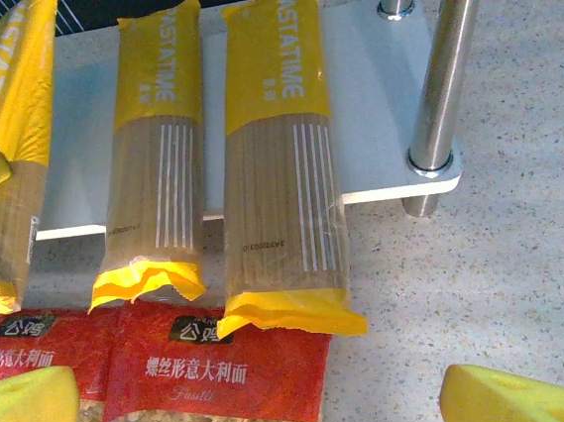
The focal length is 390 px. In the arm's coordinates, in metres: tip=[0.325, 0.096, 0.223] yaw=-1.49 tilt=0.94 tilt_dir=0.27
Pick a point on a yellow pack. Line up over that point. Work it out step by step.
Yellow pack: at (157, 197)
Spot straight below the gripper: (330, 417)
Error right in the picture ≈ -0.101 m
Error up in the picture ≈ 0.140 m
Picture right, in the arm's axes = (cos(yaw), sin(yaw)) = (cos(-1.49), sin(-1.49)) = (0.081, -0.997)
Picture up, in the arm's axes = (-sin(yaw), cos(yaw)) = (0.997, 0.081)
Move = error right × picture right + error up × picture up = -0.101 × (0.081, -0.997) + 0.140 × (0.997, 0.081) = (0.131, 0.112) m
Goal = tip + move = (0.325, 0.096) + (0.131, 0.112) = (0.456, 0.208) m
Length of the move = √(0.131² + 0.112²) = 0.172 m
Lined up to begin with (within 0.02 m)? 0.172 ≥ 0.02, so no
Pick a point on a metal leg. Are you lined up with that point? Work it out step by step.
Metal leg: at (430, 158)
Spot straight below the gripper: (330, 417)
Error right in the picture ≈ 0.084 m
Error up in the picture ≈ 0.148 m
Picture right, in the arm's axes = (cos(yaw), sin(yaw)) = (cos(-1.49), sin(-1.49)) = (0.081, -0.997)
Picture up, in the arm's axes = (-sin(yaw), cos(yaw)) = (0.997, 0.081)
Move = error right × picture right + error up × picture up = 0.084 × (0.081, -0.997) + 0.148 × (0.997, 0.081) = (0.154, -0.072) m
Goal = tip + move = (0.325, 0.096) + (0.154, -0.072) = (0.479, 0.024) m
Length of the move = √(0.154² + (-0.072)²) = 0.170 m
Lined up (within 0.02 m)? 0.170 ≥ 0.02, so no
